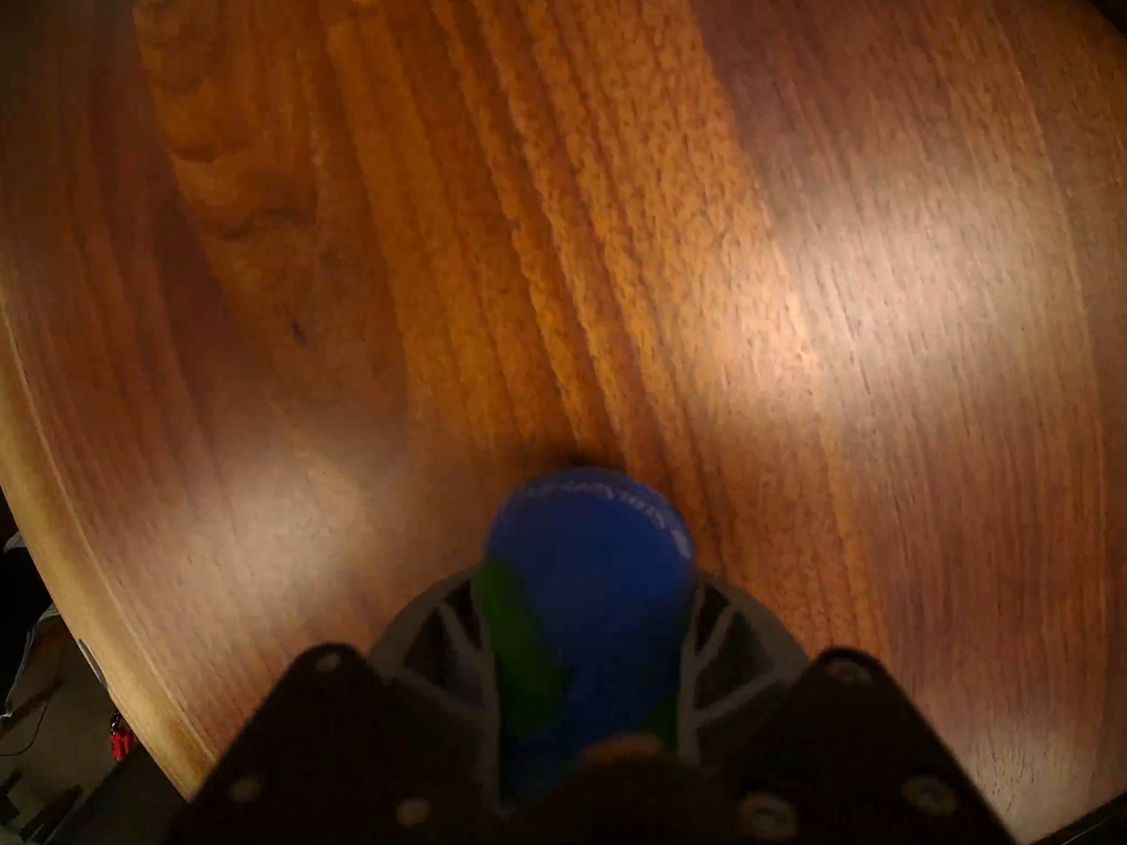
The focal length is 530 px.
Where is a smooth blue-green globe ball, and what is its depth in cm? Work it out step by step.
Position in the image: (588, 561)
Edges: (487, 643), (690, 618)
Size in the image = sqrt((690 - 487)^2 + (643 - 618)^2) = 205 px
Actual size ≈ 3.7 cm
Distance = focal length * actual size / size in the image = 530 * 3.7 / 205 = 9.6 cm
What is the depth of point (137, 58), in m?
0.11
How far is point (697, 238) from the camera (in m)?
0.11
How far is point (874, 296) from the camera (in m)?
0.11
